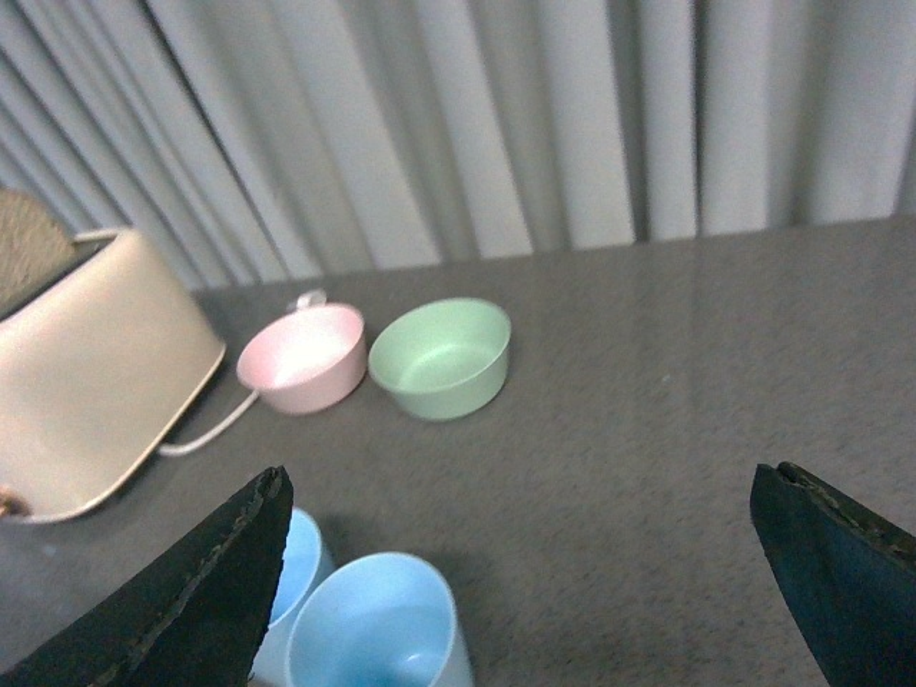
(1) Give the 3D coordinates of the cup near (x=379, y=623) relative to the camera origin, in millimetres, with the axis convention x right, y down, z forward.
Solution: [-41, 141, 293]
